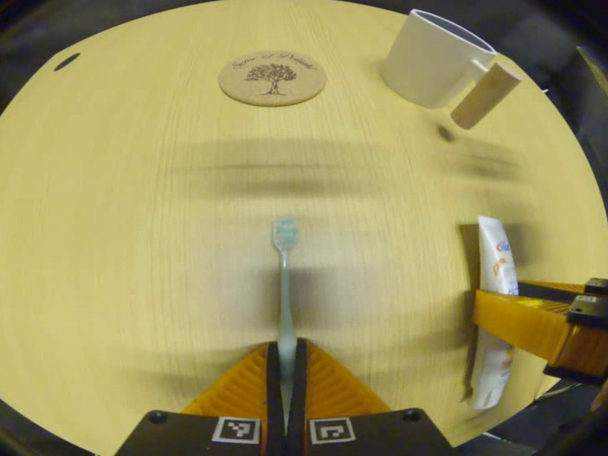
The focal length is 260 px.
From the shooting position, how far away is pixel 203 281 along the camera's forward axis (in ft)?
0.467

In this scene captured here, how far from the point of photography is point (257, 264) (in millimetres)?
150

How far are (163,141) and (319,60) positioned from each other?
0.177 metres

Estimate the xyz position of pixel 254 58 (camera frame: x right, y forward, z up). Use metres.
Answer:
(-0.044, 0.197, 0.190)

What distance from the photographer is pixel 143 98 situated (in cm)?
17.7

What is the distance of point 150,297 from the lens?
134mm

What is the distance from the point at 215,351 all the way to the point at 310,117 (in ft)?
0.649

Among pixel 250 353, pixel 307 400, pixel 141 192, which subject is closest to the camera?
pixel 307 400

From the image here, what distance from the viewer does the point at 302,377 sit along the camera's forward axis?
10.0cm

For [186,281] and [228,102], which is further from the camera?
[228,102]

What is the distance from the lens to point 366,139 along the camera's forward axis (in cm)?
18.5

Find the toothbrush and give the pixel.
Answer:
[285, 285]

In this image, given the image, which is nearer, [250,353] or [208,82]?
[250,353]

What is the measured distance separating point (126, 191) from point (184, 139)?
0.061 meters

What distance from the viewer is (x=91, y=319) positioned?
0.401 ft

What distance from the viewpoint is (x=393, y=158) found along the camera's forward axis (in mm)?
184

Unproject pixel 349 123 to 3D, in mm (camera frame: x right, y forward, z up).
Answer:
(37, 188, 95)

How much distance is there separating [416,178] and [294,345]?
157 mm
